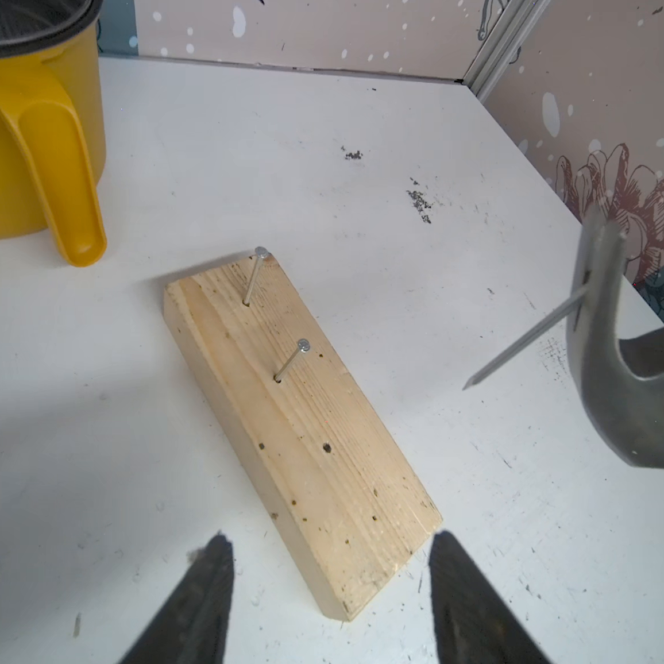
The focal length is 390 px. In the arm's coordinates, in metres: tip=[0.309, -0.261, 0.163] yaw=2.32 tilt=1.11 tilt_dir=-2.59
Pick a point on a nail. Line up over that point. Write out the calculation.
Nail: at (261, 255)
Spot straight below the gripper: (230, 586)
Error right in the image ≈ -0.012 m (measured parallel to the ground, though from here the point appears right of the landing spot)
Error up in the image ≈ 0.178 m
Image right, in the arm's axes = (cos(yaw), sin(yaw)) = (cos(2.32), sin(2.32)) = (-0.681, 0.732)
Image up, in the arm's axes = (-sin(yaw), cos(yaw)) = (-0.732, -0.681)
Move = error right × image right + error up × image up = -0.012 × (-0.681, 0.732) + 0.178 × (-0.732, -0.681) = (-0.122, -0.130) m
Target = tip + move = (0.309, -0.261) + (-0.122, -0.130) = (0.187, -0.391) m
Distance to move = √((-0.122)² + (-0.130)²) = 0.178 m
Lined up before moving (within 0.02 m)? 0.178 ≥ 0.02, so no
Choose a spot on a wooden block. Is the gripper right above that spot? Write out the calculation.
Wooden block: at (350, 506)
Spot straight below the gripper: (230, 586)
Error right in the image ≈ 0.055 m
Error up in the image ≈ 0.034 m
Image right, in the arm's axes = (cos(yaw), sin(yaw)) = (cos(2.32), sin(2.32)) = (-0.681, 0.732)
Image up, in the arm's axes = (-sin(yaw), cos(yaw)) = (-0.732, -0.681)
Move = error right × image right + error up × image up = 0.055 × (-0.681, 0.732) + 0.034 × (-0.732, -0.681) = (-0.062, 0.017) m
Target = tip + move = (0.309, -0.261) + (-0.062, 0.017) = (0.247, -0.244) m
Distance to move = √((-0.062)² + 0.017²) = 0.064 m
Lined up (within 0.02 m)? 0.064 ≥ 0.02, so no
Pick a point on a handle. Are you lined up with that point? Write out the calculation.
Handle: at (24, 90)
Spot straight below the gripper: (230, 586)
Error right in the image ≈ -0.134 m
Error up in the image ≈ 0.168 m
Image right, in the arm's axes = (cos(yaw), sin(yaw)) = (cos(2.32), sin(2.32)) = (-0.681, 0.732)
Image up, in the arm's axes = (-sin(yaw), cos(yaw)) = (-0.732, -0.681)
Move = error right × image right + error up × image up = -0.134 × (-0.681, 0.732) + 0.168 × (-0.732, -0.681) = (-0.032, -0.212) m
Target = tip + move = (0.309, -0.261) + (-0.032, -0.212) = (0.277, -0.473) m
Distance to move = √((-0.032)² + (-0.212)²) = 0.214 m
Lined up (within 0.02 m)? 0.214 ≥ 0.02, so no
